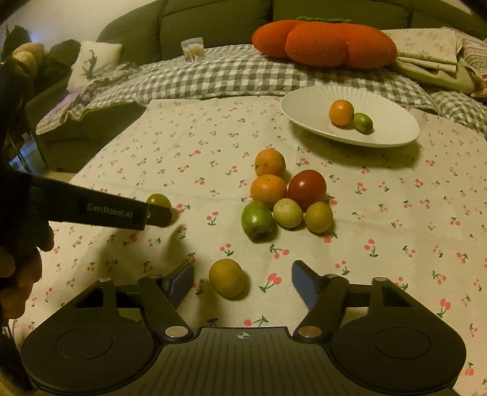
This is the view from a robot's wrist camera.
[request] Could a parallel gripper set to 5.9 centimeters close around the green fruit near (288, 213)?
[reply] yes
[request] Work out whether the green fruit near (288, 213) or the white plate is the more distant one.
[reply] the white plate
[request] I'm trying to figure out if the yellow-green fruit near (227, 277) or the red tomato is closer to the camera. Which?
[reply] the yellow-green fruit
